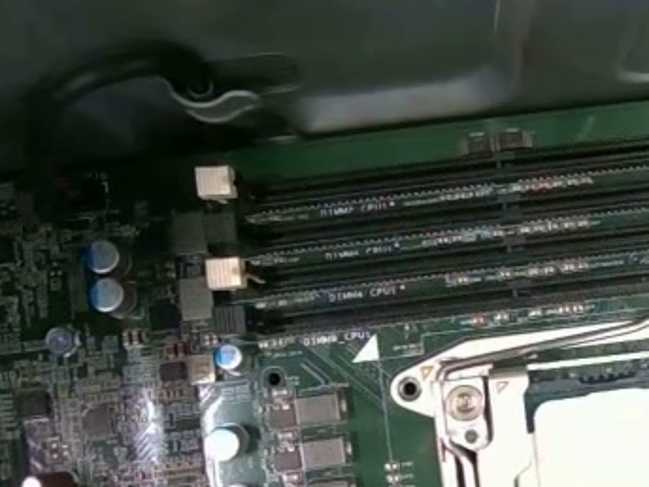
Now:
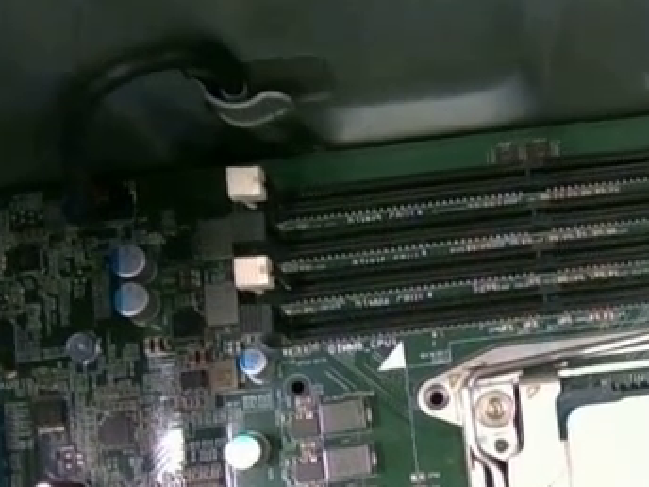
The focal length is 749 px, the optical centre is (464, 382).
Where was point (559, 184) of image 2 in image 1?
[531, 175]
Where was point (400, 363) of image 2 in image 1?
[374, 355]
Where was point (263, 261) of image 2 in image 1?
[234, 262]
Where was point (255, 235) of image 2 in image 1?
[226, 234]
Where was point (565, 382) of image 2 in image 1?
[533, 375]
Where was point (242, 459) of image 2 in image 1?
[221, 452]
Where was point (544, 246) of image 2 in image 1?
[515, 240]
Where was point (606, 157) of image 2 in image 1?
[579, 147]
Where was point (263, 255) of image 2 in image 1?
[234, 257]
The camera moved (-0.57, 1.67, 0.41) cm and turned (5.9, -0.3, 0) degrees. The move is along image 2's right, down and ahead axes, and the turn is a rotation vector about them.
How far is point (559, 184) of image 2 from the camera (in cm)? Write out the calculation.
In image 1: (531, 175)
Lens distortion: small
Corrected for the turn = (531, 175) rotated by (-5.9, 0.3, 0) degrees = (533, 256)
Disparity in y = 256 - 184 = 72 px
Pixels from centre = 256 - 382 = -126 px
Depth = (focal length * move down - pixels from centre * move ahead) / disparity = (749 * 1.67 - (-126) * 0.41) / 72 = (1250.83 - (-51.66)) / 72 = 1302.49 / 72 = 18.1 cm
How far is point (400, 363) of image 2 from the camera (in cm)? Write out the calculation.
In image 1: (374, 355)
Lens distortion: small
Corrected for the turn = (374, 355) rotated by (-5.9, 0.3, 0) degrees = (378, 432)
Disparity in y = 432 - 363 = 69 px
Pixels from centre = 432 - 382 = 50 px
Depth = (focal length * move down - pixels from centre * move ahead) / disparity = (749 * 1.67 - 50 * 0.41) / 69 = (1250.83 - 20.5) / 69 = 1230.33 / 69 = 17.8 cm
